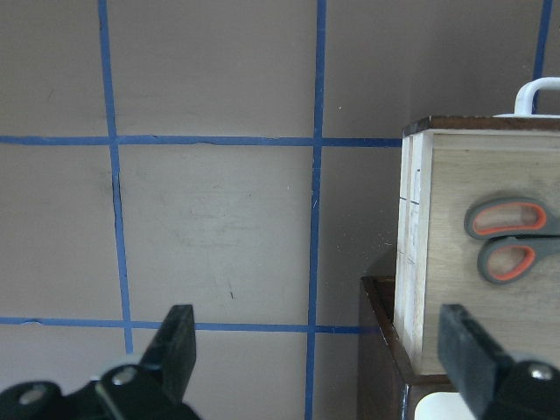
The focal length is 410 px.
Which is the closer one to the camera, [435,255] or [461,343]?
[461,343]

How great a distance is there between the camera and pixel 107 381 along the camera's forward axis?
0.314 feet

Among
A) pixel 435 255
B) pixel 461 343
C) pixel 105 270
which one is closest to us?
pixel 461 343

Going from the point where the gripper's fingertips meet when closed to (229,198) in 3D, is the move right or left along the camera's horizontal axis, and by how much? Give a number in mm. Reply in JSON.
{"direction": "left", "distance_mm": 80}

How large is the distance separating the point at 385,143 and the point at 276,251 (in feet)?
0.598

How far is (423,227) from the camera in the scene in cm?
32.2

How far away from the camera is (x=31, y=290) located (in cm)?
52.1

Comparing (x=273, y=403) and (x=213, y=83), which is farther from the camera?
(x=273, y=403)

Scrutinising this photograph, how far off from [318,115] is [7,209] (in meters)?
0.395

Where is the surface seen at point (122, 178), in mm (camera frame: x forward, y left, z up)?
(486, 196, 37)

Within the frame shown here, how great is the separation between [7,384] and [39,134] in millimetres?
347

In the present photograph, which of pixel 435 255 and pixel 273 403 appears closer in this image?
pixel 435 255

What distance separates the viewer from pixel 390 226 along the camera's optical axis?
1.607 feet

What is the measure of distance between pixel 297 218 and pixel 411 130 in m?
0.193

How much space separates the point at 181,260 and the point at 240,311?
9.9cm

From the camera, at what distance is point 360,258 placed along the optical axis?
49.9 centimetres

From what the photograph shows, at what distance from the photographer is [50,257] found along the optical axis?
0.511 meters

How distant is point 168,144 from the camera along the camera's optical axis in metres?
0.476

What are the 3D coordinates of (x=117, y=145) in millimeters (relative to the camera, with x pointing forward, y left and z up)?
(478, 198, 74)

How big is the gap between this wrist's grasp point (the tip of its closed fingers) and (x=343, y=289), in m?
0.359

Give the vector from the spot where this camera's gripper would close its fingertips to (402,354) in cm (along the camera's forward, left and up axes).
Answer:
(17.8, -8.4, -8.2)

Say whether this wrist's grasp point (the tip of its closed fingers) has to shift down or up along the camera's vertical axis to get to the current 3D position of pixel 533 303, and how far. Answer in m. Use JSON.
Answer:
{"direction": "down", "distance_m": 0.048}

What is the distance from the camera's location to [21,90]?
46.7cm

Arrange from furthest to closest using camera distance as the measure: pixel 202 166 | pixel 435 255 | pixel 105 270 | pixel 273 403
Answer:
pixel 273 403 > pixel 105 270 > pixel 202 166 > pixel 435 255

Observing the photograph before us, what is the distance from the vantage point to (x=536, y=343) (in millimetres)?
378

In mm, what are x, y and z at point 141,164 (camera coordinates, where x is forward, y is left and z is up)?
(482, 172, 52)

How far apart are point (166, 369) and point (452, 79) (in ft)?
1.457
